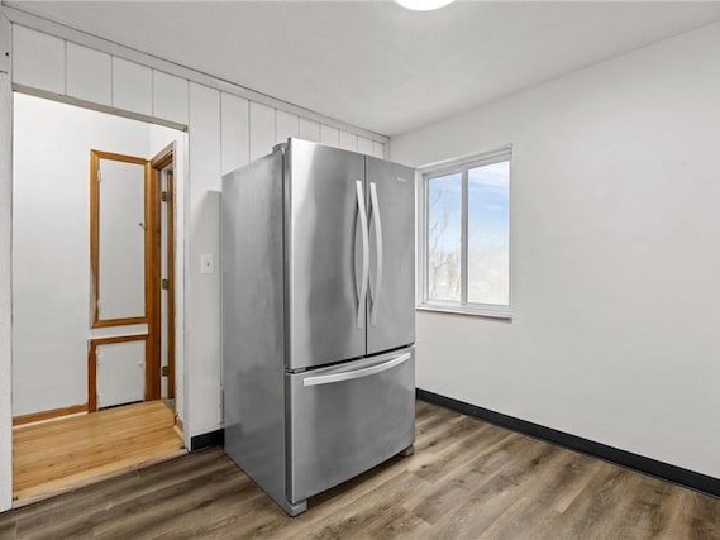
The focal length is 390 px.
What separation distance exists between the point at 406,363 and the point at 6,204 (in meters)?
2.26

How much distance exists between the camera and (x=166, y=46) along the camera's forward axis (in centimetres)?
213

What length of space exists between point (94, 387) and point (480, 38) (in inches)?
144

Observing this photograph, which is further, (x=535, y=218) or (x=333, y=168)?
(x=535, y=218)

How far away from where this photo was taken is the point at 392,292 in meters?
2.35

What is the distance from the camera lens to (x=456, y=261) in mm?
3365

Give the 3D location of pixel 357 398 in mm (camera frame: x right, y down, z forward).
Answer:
(-16, 699, 2127)

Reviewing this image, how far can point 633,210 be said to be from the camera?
2297mm

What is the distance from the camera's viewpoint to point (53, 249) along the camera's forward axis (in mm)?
2951

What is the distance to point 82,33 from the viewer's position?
1997 millimetres

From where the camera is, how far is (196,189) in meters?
2.48

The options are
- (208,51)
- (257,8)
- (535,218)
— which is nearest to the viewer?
(257,8)

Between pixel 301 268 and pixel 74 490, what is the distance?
5.55 ft

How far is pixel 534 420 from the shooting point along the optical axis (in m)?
2.73

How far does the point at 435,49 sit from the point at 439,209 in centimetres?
149

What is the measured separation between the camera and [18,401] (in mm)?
2776

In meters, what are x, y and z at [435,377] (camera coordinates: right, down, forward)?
(0.64, 0.91, 3.35)

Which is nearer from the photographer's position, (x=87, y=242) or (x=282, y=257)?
(x=282, y=257)

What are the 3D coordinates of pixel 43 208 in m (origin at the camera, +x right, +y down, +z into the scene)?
(-2.41, -0.47, 2.92)

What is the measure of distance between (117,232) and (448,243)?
9.25 ft

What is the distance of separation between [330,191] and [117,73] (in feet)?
4.53

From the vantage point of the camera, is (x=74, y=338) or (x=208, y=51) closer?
(x=208, y=51)

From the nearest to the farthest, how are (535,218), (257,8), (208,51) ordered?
(257,8), (208,51), (535,218)
